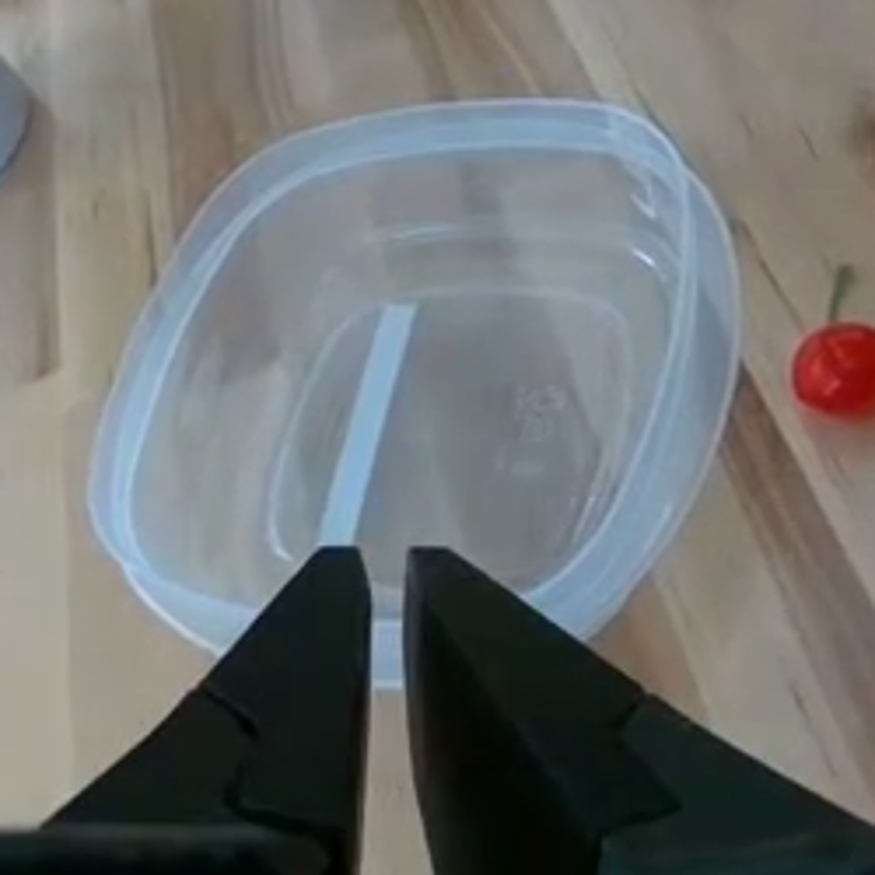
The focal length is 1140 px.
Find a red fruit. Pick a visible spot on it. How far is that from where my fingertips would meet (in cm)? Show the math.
Where the fingertips would meet: pixel (404, 608), depth ≈ 11.0 cm
Red fruit: pixel (845, 358), depth ≈ 27.2 cm
Ahead = object depth - fingertip depth = 27.2 - 11.0 = 16.2 cm
Right of the fingertips ≈ 12.1 cm
Down from the fingertips ≈ -3.1 cm
Distance = √(ahead² + right² + down²) = √(16.2² + 12.1² + (-3.1)²) = 20.5 cm
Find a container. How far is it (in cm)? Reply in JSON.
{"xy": [425, 369], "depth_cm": 34.6}
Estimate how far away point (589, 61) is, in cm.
38.4
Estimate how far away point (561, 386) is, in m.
0.320
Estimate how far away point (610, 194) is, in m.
0.350
